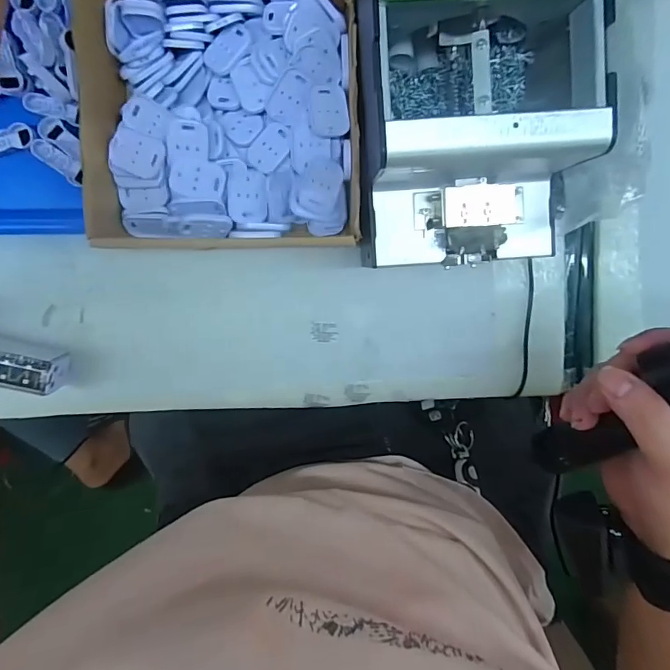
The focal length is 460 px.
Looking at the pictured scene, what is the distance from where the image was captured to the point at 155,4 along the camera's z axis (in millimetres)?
306

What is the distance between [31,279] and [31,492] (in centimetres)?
110.1

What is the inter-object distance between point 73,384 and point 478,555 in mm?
350

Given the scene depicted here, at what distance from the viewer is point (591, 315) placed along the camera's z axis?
403 millimetres

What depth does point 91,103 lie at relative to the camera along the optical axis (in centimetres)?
29.1

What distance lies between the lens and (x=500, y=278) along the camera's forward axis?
1.263ft

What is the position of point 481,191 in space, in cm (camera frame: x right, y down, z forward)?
(9.1, -9.1, 27.8)

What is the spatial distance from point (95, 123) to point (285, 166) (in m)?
0.13

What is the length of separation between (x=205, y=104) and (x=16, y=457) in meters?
1.26

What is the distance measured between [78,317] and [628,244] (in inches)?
18.50

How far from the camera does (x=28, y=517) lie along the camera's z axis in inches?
47.44

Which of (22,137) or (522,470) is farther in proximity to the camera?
(522,470)

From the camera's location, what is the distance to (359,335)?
1.280ft

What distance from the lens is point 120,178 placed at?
32.8 cm

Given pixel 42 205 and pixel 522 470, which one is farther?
pixel 522 470

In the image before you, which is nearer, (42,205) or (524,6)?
(524,6)

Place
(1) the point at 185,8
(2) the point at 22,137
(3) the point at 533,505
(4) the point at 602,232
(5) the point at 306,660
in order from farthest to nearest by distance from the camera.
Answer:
(3) the point at 533,505 > (4) the point at 602,232 > (2) the point at 22,137 > (1) the point at 185,8 > (5) the point at 306,660

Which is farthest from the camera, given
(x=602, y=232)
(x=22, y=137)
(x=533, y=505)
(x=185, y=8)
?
(x=533, y=505)

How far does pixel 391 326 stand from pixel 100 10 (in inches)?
12.72

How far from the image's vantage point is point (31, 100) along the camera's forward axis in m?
0.33

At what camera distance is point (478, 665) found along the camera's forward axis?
10.55 inches

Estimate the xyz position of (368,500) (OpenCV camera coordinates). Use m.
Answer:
(0.026, 0.125, 0.369)

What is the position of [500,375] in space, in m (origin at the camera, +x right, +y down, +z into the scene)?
(0.143, 0.031, 0.402)
